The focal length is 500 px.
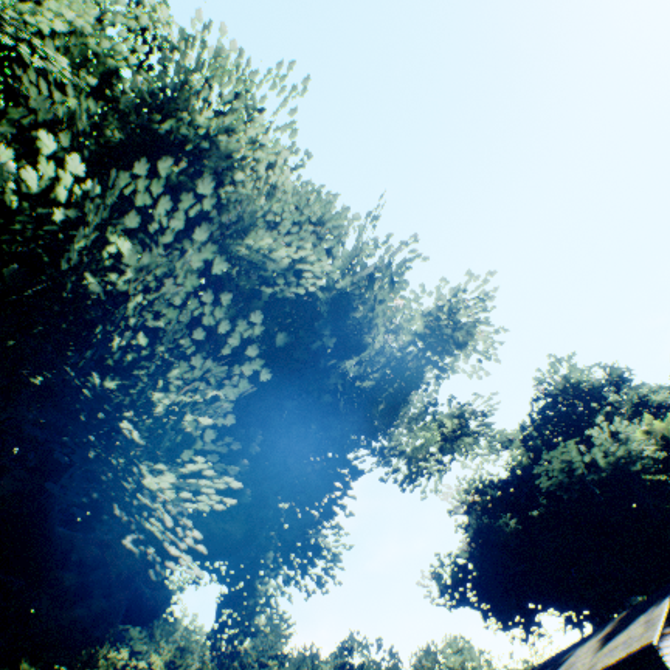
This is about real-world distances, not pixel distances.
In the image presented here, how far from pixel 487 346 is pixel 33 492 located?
21231 mm

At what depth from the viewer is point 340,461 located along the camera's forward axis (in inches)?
837

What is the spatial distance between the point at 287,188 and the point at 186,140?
208 inches

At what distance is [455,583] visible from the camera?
35.7 meters

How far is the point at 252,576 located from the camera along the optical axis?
99.3 feet

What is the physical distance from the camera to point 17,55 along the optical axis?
19941mm

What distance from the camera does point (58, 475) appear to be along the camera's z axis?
46.8 feet

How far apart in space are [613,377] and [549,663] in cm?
2586

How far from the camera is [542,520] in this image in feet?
111

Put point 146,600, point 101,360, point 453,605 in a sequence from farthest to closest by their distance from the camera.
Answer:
point 453,605 → point 146,600 → point 101,360

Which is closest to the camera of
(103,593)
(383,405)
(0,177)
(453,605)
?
(0,177)

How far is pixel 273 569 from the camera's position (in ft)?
90.5

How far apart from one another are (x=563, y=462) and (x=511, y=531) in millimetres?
6141

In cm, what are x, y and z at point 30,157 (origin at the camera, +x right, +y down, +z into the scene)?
(-790, -451, 1424)

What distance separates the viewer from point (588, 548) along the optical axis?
108 feet

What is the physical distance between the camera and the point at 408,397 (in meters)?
30.7

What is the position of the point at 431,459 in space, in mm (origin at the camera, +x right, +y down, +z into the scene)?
(5948, 7688, 29249)

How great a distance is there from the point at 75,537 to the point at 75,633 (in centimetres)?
377

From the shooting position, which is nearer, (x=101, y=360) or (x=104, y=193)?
(x=101, y=360)

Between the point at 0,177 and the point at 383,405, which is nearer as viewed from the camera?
the point at 0,177

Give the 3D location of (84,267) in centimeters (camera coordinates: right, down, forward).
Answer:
(-590, -150, 1250)

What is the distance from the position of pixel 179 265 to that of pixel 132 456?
16.5 feet

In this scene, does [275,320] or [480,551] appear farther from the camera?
[480,551]
